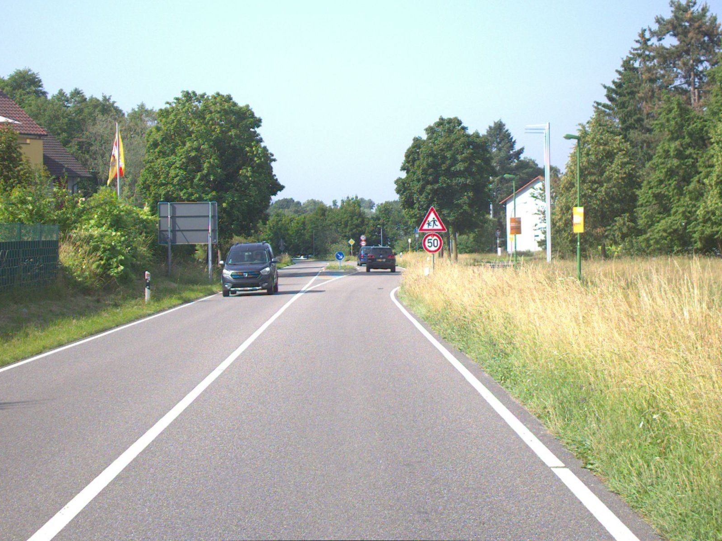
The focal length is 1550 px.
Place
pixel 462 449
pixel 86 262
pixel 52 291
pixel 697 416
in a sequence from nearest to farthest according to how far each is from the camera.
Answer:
pixel 697 416
pixel 462 449
pixel 52 291
pixel 86 262

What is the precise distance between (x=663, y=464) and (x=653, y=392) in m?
0.70

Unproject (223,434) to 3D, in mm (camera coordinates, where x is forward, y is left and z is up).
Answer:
(12717, 1135, -1341)

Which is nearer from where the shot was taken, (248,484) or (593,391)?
(248,484)

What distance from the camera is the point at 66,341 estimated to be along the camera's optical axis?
1026 inches

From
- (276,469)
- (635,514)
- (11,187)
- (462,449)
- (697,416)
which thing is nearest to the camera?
(635,514)

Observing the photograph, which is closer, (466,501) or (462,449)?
(466,501)

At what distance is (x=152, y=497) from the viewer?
31.4ft

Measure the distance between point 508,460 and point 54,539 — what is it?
13.3 feet

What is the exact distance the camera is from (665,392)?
35.4ft

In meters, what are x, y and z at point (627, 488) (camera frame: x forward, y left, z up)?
(9.74, -1.68, -1.36)

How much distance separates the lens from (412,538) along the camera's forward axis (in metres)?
8.27

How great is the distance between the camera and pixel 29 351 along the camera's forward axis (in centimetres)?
2319

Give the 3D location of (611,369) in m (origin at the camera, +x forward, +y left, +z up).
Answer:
(12.12, -1.96, -0.77)

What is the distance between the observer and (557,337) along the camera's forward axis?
15.4 m

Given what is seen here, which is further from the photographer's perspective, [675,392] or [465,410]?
[465,410]

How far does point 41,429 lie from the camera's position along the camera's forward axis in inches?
528

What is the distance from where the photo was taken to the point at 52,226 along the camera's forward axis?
39228 millimetres

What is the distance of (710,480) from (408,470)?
238 cm

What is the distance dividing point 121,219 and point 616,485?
44984 millimetres

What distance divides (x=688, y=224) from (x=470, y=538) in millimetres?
72121

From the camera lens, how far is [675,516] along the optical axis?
8.49 meters

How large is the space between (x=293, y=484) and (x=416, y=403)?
5406mm
